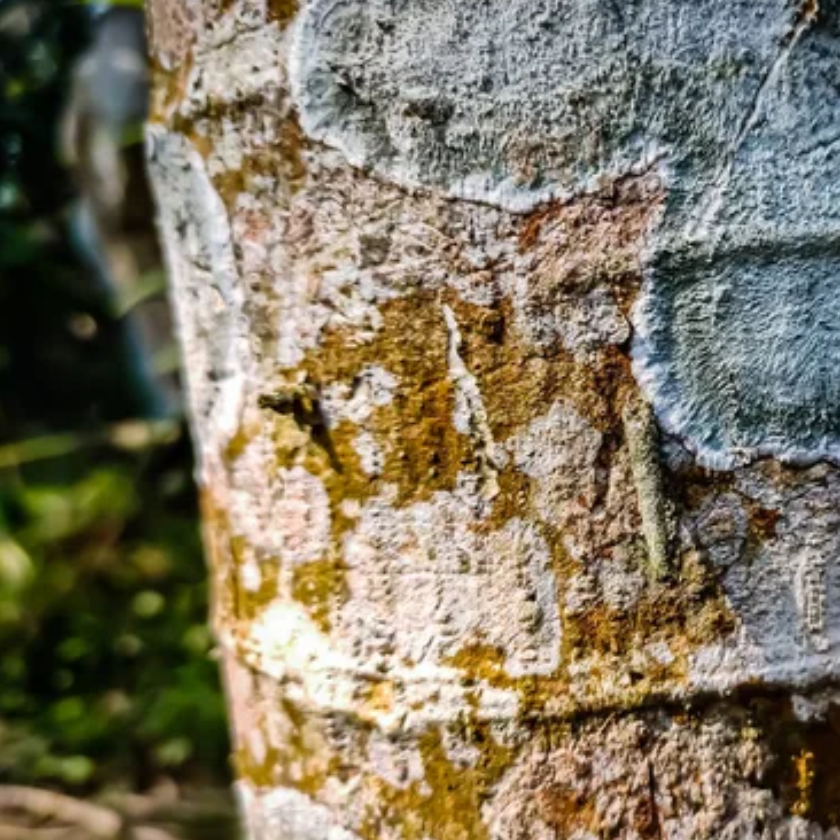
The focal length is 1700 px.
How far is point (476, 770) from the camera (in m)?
0.294
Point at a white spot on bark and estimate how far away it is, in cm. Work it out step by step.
Position in the image: (200, 288)
Opposite edges: (175, 134), (216, 455)
Size in the image = √((216 - 175)² + (455 - 134)²) = 324 px
True size ≈ 5.9 cm
Depth = focal length × true size / size in the image = 1700 × 5.9 / 324 = 31.0 cm
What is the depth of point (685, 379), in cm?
28.6
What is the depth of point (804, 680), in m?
0.297
